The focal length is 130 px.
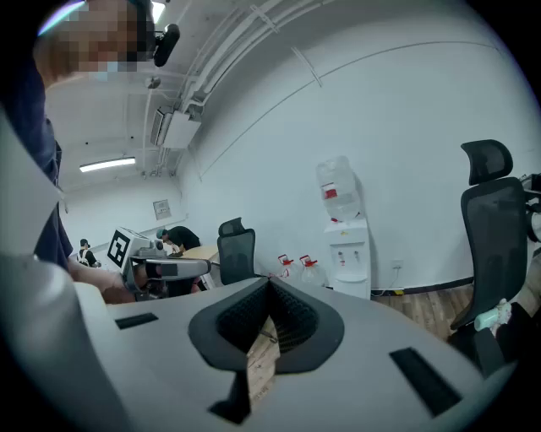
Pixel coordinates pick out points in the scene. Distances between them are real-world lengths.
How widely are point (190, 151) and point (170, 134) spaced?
81.9cm

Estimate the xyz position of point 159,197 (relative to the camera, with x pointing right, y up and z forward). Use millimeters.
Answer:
(-3399, 528, 3160)

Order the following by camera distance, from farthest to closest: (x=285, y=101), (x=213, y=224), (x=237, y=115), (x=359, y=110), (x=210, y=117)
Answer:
(x=213, y=224)
(x=210, y=117)
(x=237, y=115)
(x=285, y=101)
(x=359, y=110)

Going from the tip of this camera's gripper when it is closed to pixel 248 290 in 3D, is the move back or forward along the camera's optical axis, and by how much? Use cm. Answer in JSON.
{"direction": "back", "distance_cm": 1.9}

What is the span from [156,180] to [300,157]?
14.143 feet

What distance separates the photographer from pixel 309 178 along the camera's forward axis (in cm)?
117.1

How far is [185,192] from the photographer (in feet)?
11.031

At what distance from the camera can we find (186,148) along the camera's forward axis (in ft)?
8.749

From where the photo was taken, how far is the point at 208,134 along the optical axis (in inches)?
80.25

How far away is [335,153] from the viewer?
975 mm

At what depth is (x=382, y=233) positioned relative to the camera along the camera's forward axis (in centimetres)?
86.0

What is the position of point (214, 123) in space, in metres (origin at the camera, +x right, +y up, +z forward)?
(-0.995, 1.622, 1.866)

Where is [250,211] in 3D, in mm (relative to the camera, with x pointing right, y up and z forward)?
(-282, 52, 1786)

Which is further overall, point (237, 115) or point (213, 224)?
point (213, 224)

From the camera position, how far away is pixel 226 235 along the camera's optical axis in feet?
4.528

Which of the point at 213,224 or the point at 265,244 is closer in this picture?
the point at 265,244

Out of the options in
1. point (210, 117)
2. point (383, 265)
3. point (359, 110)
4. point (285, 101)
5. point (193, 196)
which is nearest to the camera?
point (359, 110)

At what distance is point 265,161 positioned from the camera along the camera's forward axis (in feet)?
4.720

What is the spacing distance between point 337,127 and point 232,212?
1810 millimetres

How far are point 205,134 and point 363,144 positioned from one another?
2.583 m

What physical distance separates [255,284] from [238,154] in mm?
1874

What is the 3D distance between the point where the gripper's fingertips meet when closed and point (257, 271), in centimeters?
211.7

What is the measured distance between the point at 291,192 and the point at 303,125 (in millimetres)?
694

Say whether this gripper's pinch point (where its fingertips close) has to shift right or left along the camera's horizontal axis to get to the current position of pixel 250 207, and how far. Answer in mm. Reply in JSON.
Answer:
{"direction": "left", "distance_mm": 272}

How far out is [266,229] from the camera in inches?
65.85

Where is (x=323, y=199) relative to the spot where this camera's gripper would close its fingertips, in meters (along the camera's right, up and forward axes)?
(0.414, 0.173, 0.832)

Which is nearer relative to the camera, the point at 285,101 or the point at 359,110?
the point at 359,110
